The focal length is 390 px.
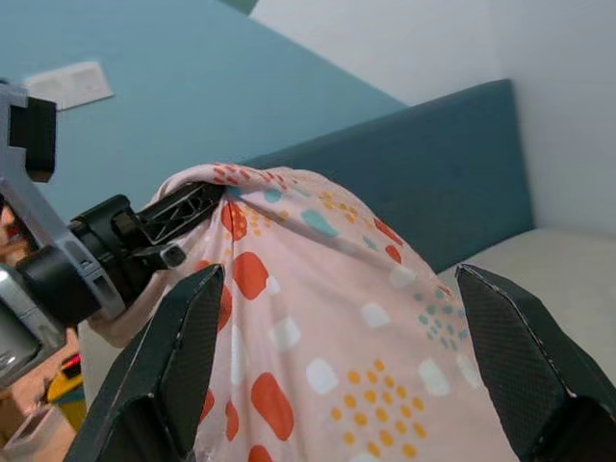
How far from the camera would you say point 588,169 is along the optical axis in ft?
2.752

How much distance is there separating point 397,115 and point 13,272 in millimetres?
791

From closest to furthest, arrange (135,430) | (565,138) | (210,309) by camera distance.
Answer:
(135,430) → (210,309) → (565,138)

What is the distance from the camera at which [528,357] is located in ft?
0.258

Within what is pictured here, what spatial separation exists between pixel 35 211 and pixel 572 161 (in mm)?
984

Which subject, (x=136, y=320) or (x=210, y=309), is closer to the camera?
(x=210, y=309)

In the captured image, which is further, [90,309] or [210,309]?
[90,309]

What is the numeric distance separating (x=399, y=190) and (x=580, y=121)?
0.411 metres

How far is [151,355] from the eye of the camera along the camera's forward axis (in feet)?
0.245

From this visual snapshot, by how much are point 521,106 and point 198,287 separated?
0.987 meters

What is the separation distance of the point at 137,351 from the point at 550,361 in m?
0.080

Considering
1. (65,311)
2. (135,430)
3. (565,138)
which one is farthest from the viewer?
(565,138)

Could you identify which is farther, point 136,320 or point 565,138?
point 565,138

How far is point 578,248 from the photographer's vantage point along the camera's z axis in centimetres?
86.0

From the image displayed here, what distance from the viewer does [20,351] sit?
0.182 meters

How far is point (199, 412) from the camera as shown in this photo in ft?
0.275

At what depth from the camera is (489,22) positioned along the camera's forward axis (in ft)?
2.892

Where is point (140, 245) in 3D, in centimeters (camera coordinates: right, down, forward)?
(-9.7, 1.2, 22.3)

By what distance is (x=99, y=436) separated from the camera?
6.2 centimetres

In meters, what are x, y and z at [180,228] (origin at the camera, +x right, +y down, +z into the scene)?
(-0.077, 0.002, 0.232)

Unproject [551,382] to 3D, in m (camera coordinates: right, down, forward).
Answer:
(0.045, 0.029, 0.072)

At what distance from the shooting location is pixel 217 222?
236mm

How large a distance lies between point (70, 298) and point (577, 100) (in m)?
0.994
